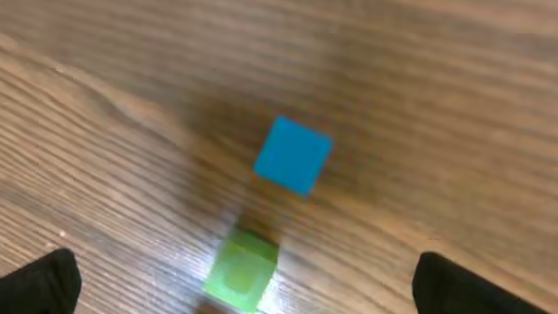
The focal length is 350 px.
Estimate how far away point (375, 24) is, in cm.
17.2
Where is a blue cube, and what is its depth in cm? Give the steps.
Position in the image: (294, 154)
Edge pixels: (280, 184), (306, 128)
Span in pixels = √((306 - 280)² + (184 - 128)²) = 62 px
Physical span ≈ 2.6 cm
Distance = focal length × physical span / span in pixels = 350 × 2.6 / 62 = 14.7 cm
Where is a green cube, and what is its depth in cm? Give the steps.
Position in the image: (243, 269)
Edge pixels: (227, 304), (257, 237)
Span in pixels = √((257 - 227)² + (304 - 237)²) = 73 px
Physical span ≈ 3.4 cm
Distance = focal length × physical span / span in pixels = 350 × 3.4 / 73 = 16.3 cm
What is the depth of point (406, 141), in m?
0.17
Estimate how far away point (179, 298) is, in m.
0.18
